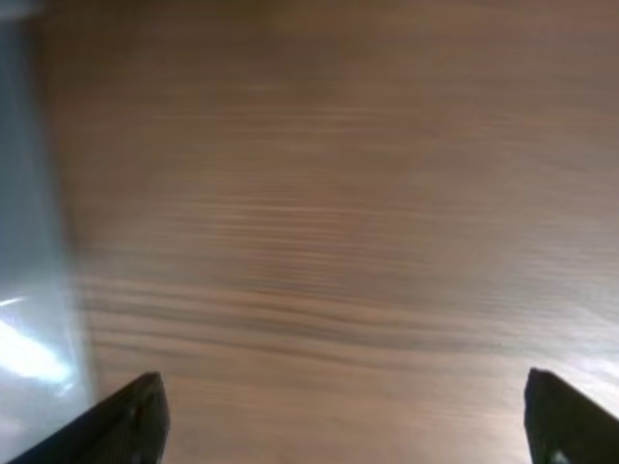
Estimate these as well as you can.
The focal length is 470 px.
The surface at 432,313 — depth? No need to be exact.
About 190 millimeters.
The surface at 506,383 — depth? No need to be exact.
About 191 millimeters.
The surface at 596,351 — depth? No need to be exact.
About 180 millimeters.
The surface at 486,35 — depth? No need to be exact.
About 159 millimeters.
